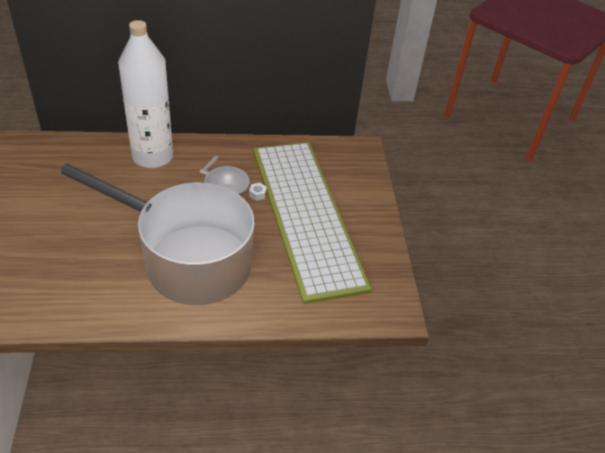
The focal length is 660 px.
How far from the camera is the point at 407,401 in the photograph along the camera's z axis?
1798 mm

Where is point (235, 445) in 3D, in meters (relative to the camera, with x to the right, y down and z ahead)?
(-0.170, 0.554, 1.675)

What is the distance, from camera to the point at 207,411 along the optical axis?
1.735 m

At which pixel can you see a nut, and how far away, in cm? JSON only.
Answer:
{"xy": [257, 188], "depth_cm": 138.5}

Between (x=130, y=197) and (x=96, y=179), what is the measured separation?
0.233 ft

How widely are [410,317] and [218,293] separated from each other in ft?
1.137

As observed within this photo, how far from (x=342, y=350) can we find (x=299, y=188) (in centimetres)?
68.4

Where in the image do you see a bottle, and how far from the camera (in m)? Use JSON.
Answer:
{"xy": [146, 99], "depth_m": 1.293}

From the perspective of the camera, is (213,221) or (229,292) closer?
(229,292)

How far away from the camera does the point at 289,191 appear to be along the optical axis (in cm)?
137.2

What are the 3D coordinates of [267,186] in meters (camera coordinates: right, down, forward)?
(-0.072, -0.084, 1.383)

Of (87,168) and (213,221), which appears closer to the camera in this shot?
(213,221)

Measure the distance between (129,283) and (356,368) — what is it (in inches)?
33.88

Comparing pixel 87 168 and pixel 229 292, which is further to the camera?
pixel 87 168

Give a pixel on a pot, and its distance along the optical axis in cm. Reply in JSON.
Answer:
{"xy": [189, 237], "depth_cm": 128.0}

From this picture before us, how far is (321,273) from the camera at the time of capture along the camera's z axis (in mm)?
1224

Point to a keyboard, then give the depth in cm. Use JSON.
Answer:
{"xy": [310, 224], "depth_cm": 131.5}

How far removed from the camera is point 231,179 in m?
1.396

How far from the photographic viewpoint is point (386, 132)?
8.614ft

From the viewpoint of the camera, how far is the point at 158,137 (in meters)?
1.368

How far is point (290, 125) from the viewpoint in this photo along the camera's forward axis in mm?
1923
